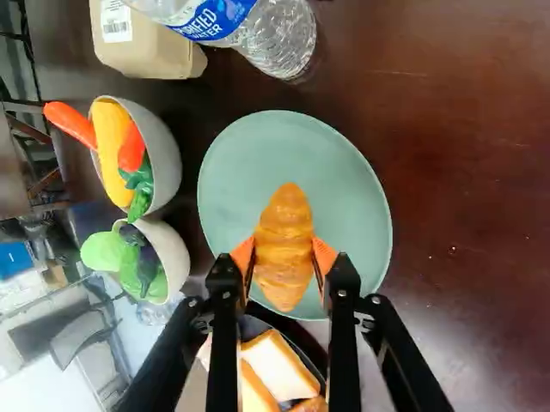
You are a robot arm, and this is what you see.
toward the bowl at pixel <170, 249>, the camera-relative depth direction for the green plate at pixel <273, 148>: farther
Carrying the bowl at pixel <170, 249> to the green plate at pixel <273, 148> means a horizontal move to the right in the frame.
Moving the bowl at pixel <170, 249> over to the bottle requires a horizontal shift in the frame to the right.
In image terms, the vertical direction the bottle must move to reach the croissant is down.
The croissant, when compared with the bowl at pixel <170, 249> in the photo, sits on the right.
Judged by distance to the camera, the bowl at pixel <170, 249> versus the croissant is farther.
